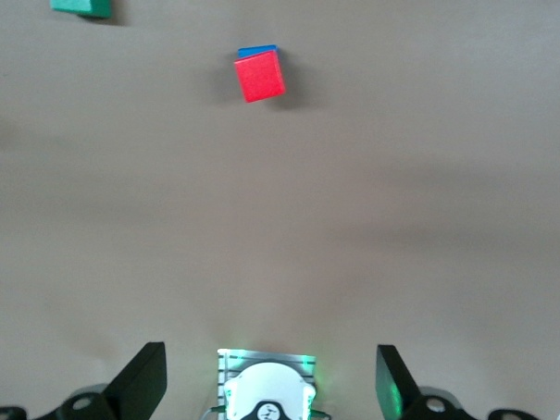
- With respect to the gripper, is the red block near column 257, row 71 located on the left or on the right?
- I'm going with left.
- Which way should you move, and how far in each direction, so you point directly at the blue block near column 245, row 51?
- You'd go 5.4 cm left and 24.4 cm up.
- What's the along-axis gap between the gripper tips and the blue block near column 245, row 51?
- 32.2 cm from the fingertips.
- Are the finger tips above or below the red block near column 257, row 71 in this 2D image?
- In the 2D image, the finger tips are below the red block near column 257, row 71.
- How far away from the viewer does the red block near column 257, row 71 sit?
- I'd estimate 42.2 cm.
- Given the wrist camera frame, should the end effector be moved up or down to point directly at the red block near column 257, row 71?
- The answer is up.
